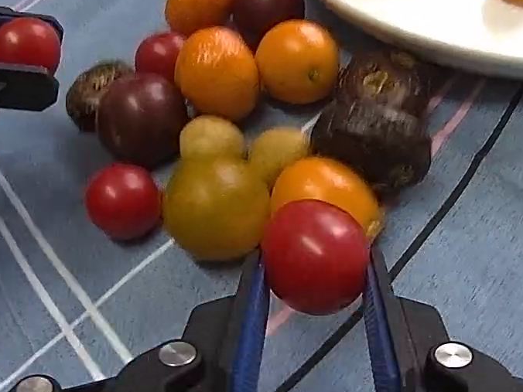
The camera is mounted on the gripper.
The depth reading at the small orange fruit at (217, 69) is 0.197 m.
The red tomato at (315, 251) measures 0.027 m across.
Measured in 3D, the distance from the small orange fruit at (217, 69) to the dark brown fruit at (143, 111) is 0.036 m.
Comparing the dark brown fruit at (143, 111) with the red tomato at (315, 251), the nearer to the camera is the red tomato.
